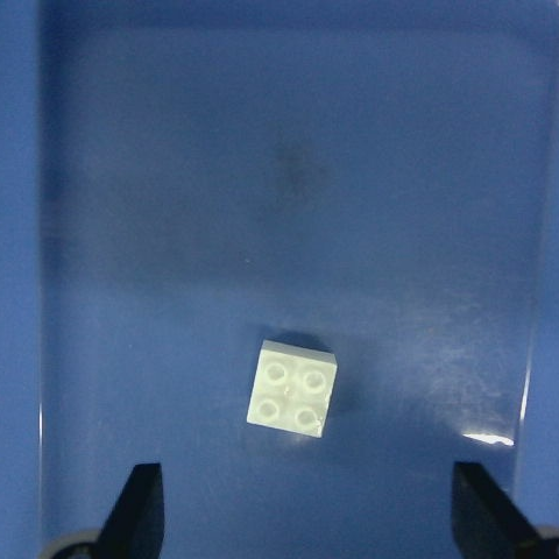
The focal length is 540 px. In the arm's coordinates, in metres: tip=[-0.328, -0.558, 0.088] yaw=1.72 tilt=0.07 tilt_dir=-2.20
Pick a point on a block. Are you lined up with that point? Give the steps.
Block: pixel (295, 377)
Where the gripper would land: (307, 409)
Gap right in the picture ≈ -0.005 m
Gap up in the picture ≈ 0.013 m
Picture right, in the arm's axes = (cos(yaw), sin(yaw)) = (cos(1.72), sin(1.72)) = (-0.149, 0.989)
Picture up, in the arm's axes = (-sin(yaw), cos(yaw)) = (-0.989, -0.149)
Move = gap right · picture right + gap up · picture up = -0.005 · (-0.149, 0.989) + 0.013 · (-0.989, -0.149) = (-0.012, -0.007) m
Target = tip + move = (-0.328, -0.558) + (-0.012, -0.007) = (-0.340, -0.565) m
Distance to move = √((-0.012)² + (-0.007)²) = 0.014 m
Lined up (within 0.02 m)? 0.014 < 0.02, so yes
